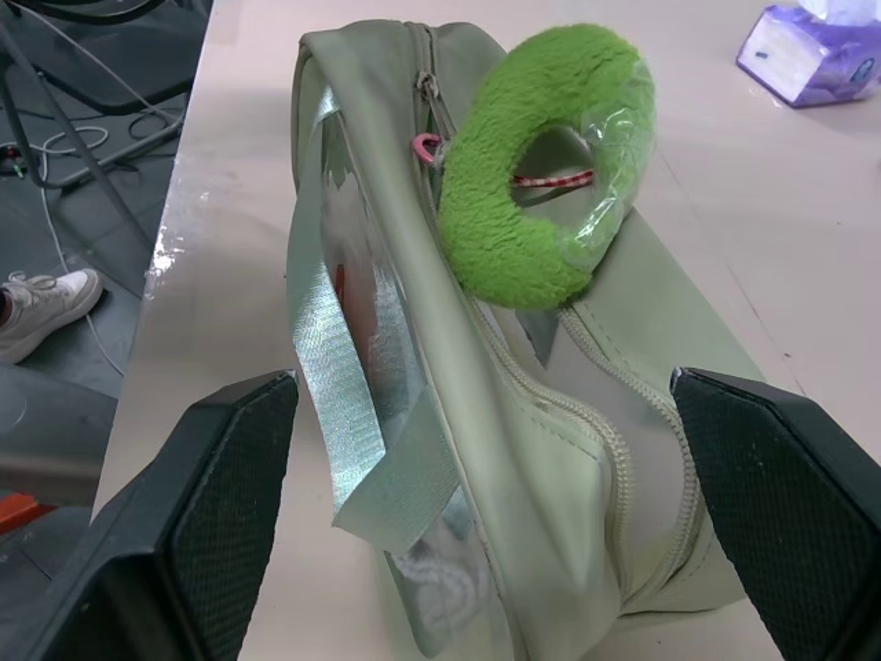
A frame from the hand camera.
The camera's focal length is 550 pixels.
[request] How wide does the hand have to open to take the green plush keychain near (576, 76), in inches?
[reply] 2.0
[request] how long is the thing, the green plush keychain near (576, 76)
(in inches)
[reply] 3.1
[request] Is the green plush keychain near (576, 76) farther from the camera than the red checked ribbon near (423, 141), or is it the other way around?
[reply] red checked ribbon
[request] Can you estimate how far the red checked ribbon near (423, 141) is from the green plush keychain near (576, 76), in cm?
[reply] 5.1
